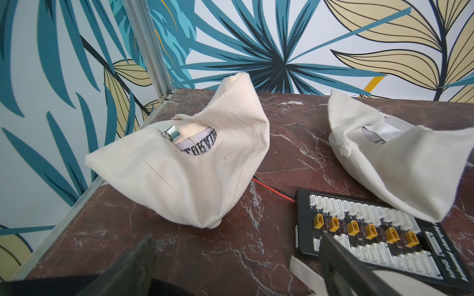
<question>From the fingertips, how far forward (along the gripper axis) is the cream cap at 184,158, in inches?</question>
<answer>roughly 4.8in</answer>
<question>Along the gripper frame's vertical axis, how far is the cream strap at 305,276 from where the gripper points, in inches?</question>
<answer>3.4in down</answer>
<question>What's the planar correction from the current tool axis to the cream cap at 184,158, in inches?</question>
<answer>2.6in to the left / 0.8in down</answer>
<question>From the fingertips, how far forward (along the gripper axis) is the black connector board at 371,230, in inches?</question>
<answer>roughly 2.0in</answer>
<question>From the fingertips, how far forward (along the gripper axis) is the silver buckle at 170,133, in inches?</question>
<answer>roughly 6.3in</answer>
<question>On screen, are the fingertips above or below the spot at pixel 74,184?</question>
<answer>below</answer>
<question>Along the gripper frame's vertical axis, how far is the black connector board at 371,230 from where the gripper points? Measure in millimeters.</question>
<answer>55mm down</answer>
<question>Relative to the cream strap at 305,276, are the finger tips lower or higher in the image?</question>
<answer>higher</answer>
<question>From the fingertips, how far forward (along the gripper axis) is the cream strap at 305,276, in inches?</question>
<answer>roughly 1.0in</answer>
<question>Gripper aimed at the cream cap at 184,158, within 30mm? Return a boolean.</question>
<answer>false</answer>
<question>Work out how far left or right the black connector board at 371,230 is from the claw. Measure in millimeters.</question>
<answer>134mm to the right</answer>
